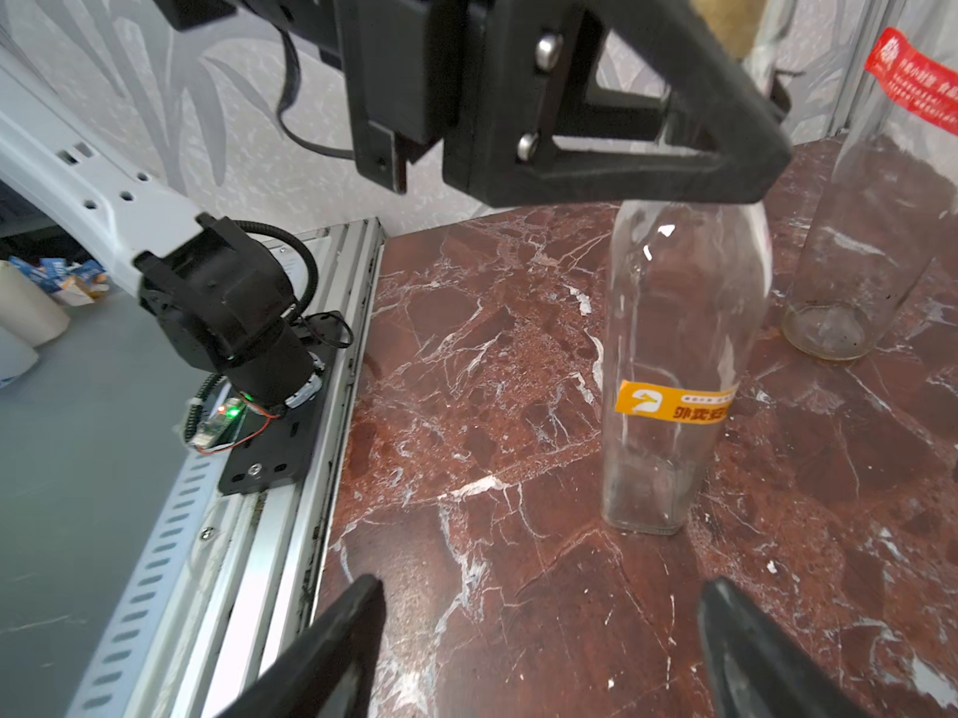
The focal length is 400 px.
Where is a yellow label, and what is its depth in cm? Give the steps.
Location: (642, 399)
Endpoints: (616, 400), (729, 405)
Size in pixels = sqrt((729 - 616)**2 + (405 - 400)**2) = 113 px
Real size ~ 4.6 cm
Distance = focal length * real size / size in pixels = 400 * 4.6 / 113 = 16.3 cm
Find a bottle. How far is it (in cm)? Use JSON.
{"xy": [921, 138], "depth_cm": 22.1}
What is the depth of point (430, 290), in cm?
47.5
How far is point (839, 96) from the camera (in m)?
0.601
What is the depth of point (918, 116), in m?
0.217
